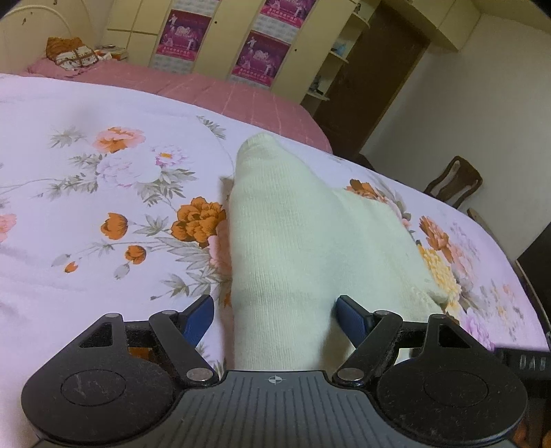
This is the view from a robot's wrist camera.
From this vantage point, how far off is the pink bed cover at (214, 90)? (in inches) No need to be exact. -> The camera is 52 inches from the pink bed cover at (214, 90).
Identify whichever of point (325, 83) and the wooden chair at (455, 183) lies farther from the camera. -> Point (325, 83) lies farther out.
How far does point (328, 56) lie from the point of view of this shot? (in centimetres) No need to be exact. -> Looks like 229 centimetres.
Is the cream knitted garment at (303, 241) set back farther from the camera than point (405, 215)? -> No
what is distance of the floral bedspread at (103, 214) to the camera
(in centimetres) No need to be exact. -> It's 17 centimetres away.
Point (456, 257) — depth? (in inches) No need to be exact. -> About 16 inches.
